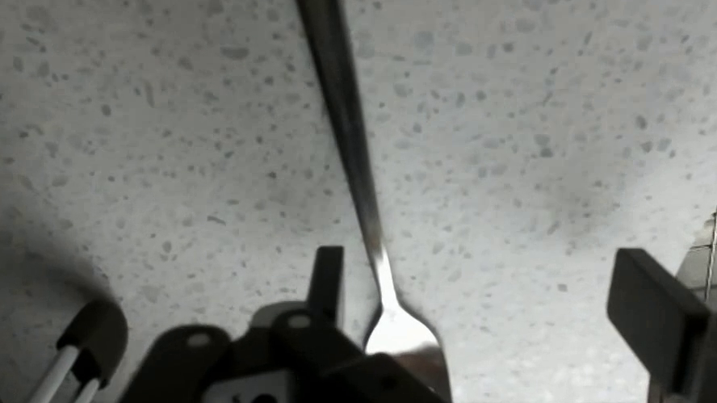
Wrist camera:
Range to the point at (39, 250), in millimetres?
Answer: Looks like 171 millimetres.
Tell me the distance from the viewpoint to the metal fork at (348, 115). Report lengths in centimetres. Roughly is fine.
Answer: I'd estimate 15 centimetres.
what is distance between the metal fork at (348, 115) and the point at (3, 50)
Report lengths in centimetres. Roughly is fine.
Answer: I'd say 9 centimetres.
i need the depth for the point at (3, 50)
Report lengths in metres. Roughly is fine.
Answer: 0.15 metres or so.
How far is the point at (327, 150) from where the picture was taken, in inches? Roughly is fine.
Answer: Roughly 6 inches.
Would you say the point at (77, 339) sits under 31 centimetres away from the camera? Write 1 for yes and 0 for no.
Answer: 1
